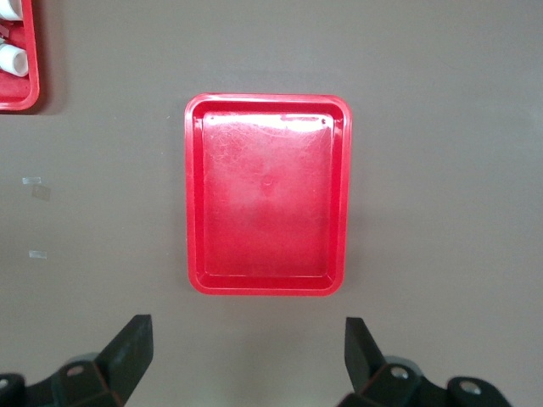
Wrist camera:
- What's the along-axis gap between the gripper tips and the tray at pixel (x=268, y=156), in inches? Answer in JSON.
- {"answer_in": 15.7}
